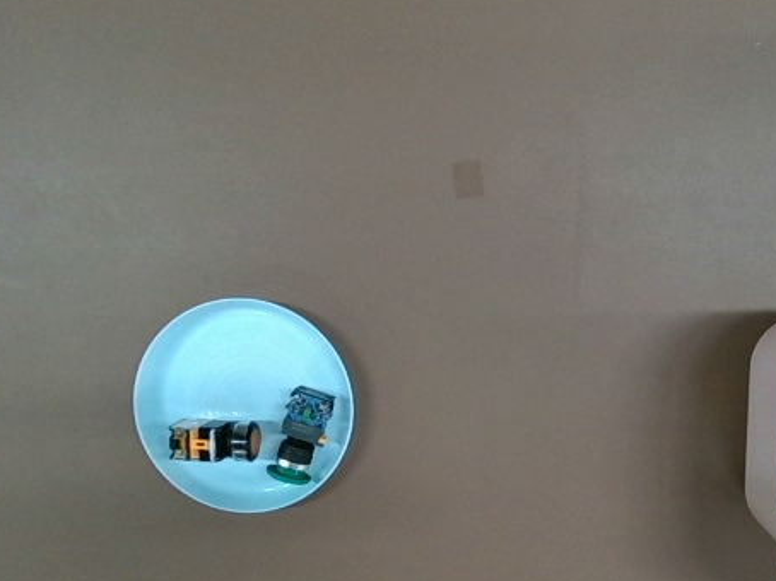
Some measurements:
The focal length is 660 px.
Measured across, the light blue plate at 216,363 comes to nineteen centimetres.
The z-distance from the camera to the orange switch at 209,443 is fifty-four centimetres.
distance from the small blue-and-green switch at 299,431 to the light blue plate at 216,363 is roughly ten centimetres
